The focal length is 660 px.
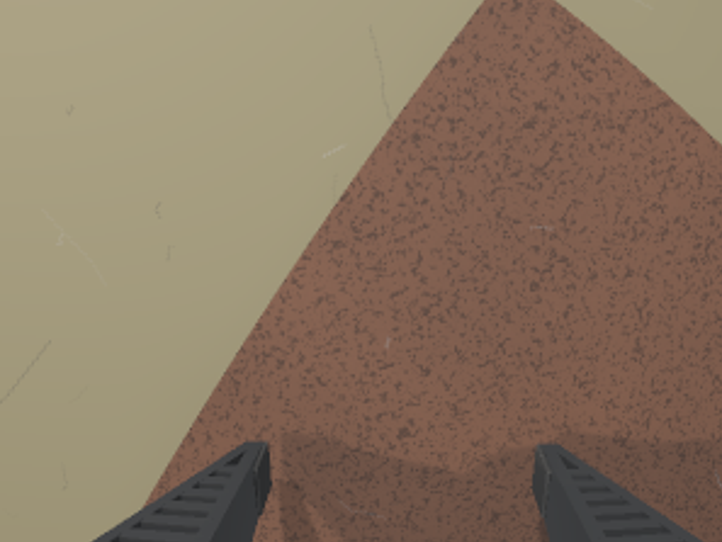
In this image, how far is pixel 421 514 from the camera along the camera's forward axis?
18.9 cm

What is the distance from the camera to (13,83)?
6.47 inches

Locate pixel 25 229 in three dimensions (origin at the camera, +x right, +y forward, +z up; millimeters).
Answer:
(-97, 174, 13)

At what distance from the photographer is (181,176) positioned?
170mm

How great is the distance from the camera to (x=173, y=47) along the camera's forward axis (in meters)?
0.16

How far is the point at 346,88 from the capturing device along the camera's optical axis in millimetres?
164

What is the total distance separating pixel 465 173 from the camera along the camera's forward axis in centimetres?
16.6

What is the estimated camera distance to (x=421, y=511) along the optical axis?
0.620 ft

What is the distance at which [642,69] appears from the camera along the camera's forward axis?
0.16m

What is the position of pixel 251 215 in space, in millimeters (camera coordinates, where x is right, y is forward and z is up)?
(-29, 172, 15)

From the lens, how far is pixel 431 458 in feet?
0.61

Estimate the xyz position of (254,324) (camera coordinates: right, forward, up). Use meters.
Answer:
(-0.029, 0.178, -0.014)
